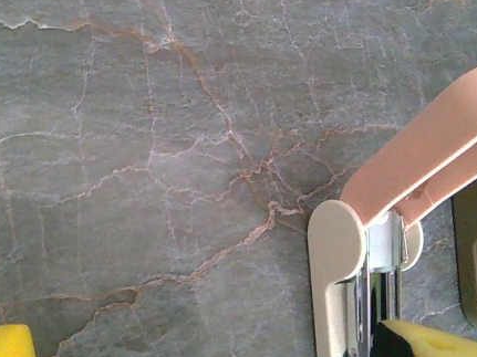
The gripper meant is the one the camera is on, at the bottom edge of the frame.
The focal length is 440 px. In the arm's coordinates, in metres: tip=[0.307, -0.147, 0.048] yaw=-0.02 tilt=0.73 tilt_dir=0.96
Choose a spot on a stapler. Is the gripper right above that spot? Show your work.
Stapler: at (362, 284)
Where the gripper would land: (146, 319)
Gap right in the picture ≈ 0.066 m
Gap up in the picture ≈ 0.008 m
Picture right, in the arm's axes = (cos(yaw), sin(yaw)) = (cos(-0.02), sin(-0.02)) = (1.000, -0.020)
Picture up, in the arm's axes = (-sin(yaw), cos(yaw)) = (0.020, 1.000)
Move = gap right × picture right + gap up × picture up = 0.066 × (1.000, -0.020) + 0.008 × (0.020, 1.000) = (0.066, 0.007) m
New position = tip + move = (0.307, -0.147) + (0.066, 0.007) = (0.373, -0.140) m
Distance to move = √(0.066² + 0.007²) = 0.066 m
Lined up (within 0.02 m)? 0.066 ≥ 0.02, so no
